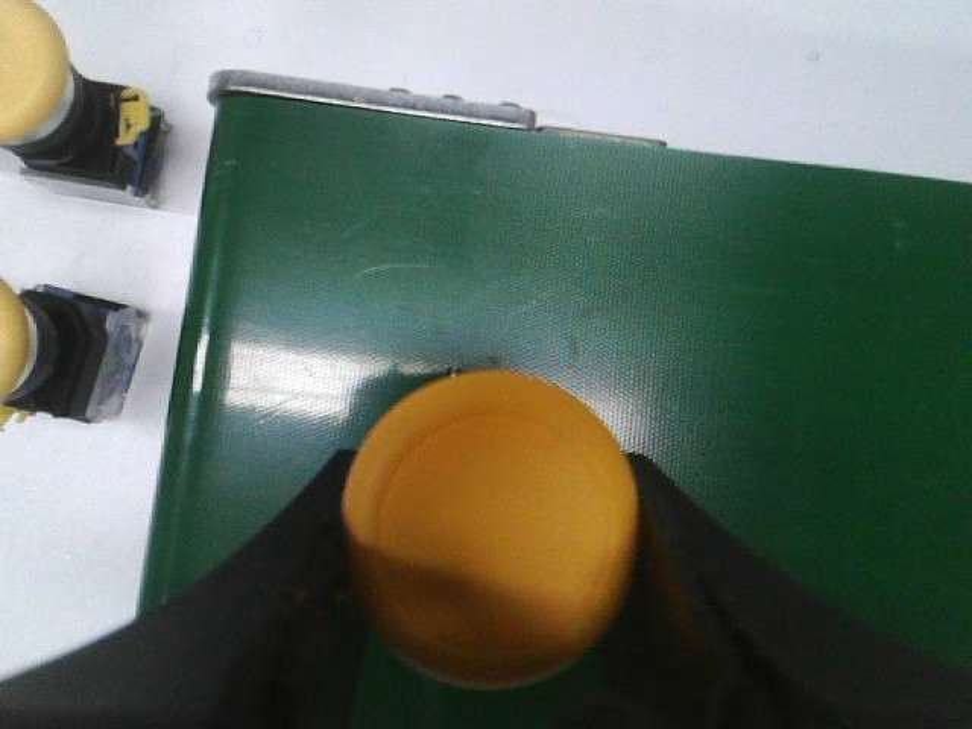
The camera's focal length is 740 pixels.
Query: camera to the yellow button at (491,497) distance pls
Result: 100 mm
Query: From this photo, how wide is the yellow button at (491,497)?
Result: 39 mm
